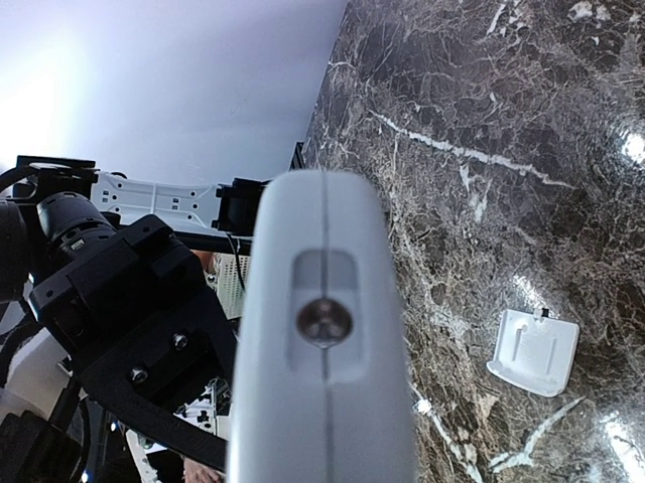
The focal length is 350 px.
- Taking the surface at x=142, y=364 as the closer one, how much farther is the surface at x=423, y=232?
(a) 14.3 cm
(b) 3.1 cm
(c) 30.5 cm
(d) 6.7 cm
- a
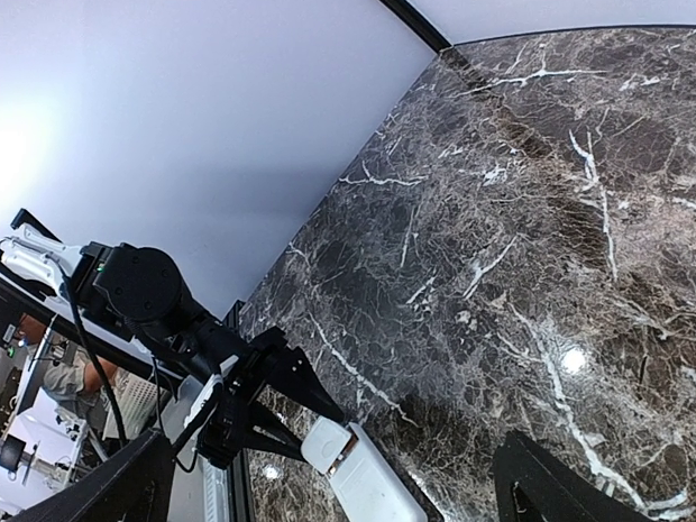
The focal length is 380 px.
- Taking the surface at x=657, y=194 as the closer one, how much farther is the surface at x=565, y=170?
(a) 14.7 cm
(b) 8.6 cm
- b
